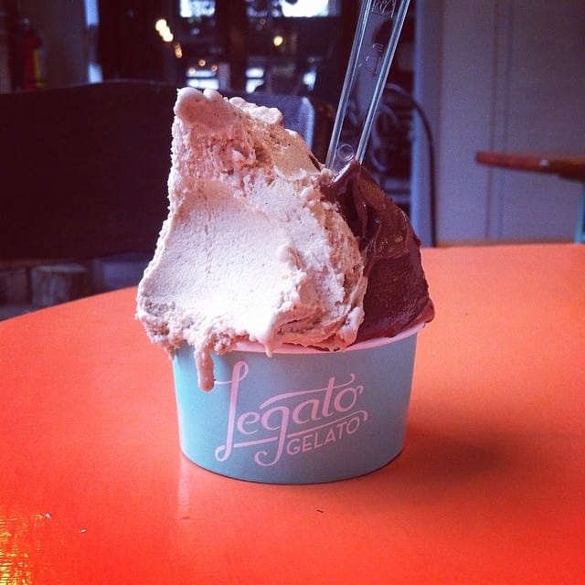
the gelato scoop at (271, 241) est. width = 4 in.
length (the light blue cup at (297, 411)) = 3 in.
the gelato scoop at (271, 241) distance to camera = 15 in.
